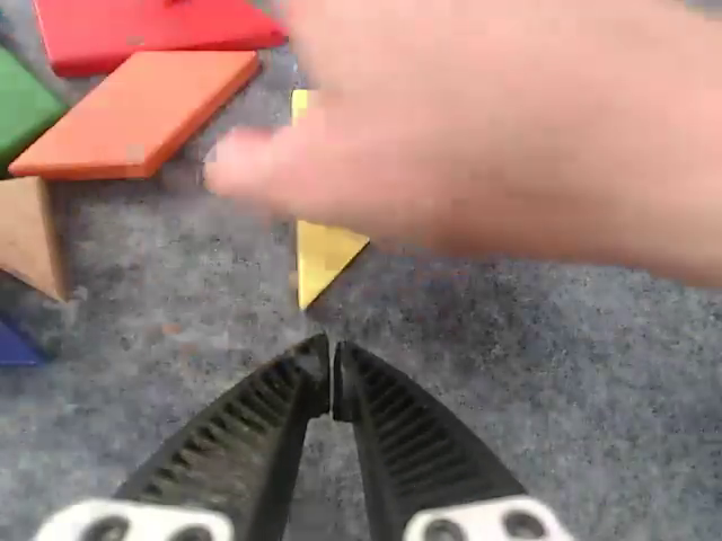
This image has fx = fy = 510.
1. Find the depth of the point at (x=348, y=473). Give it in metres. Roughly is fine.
Estimated at 0.14 metres.
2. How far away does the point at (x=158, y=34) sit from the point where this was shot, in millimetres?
I'd say 154 millimetres.
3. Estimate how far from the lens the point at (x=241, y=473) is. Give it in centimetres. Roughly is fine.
It's 9 centimetres away.
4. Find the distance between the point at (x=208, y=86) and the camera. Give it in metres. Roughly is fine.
Its depth is about 0.15 metres.
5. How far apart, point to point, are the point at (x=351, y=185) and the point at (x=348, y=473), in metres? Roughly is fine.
Best guess: 0.09 metres.
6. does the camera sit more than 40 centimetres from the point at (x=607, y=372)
No.
